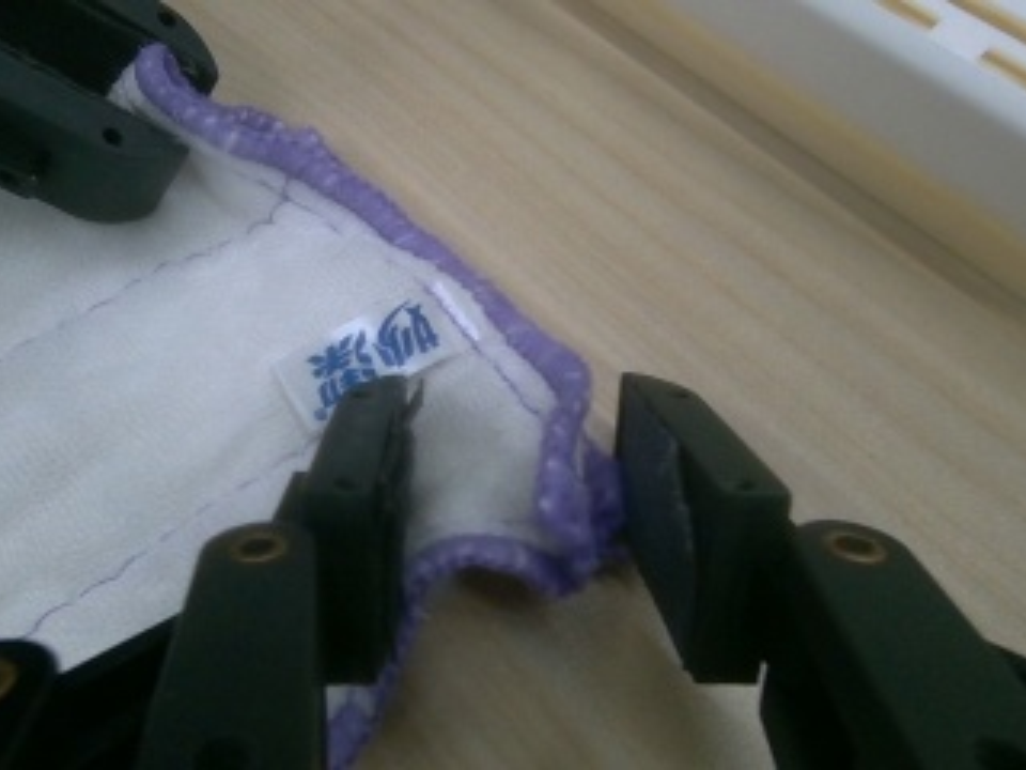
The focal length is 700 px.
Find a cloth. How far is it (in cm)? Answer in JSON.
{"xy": [36, 376], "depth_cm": 10.3}
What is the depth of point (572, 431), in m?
0.089
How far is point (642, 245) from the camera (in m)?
0.129
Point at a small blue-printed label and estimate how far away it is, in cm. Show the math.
Position in the image: (405, 338)
Edge pixels: (289, 398), (456, 309)
Size in the image = sqrt((456 - 289)^2 + (398 - 309)^2) = 189 px
True size ≈ 2.6 cm
Distance from the camera = focal length * true size / size in the image = 700 * 2.6 / 189 = 9.6 cm
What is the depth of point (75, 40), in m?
0.117
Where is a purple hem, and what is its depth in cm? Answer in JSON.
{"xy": [575, 489], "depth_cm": 8.6}
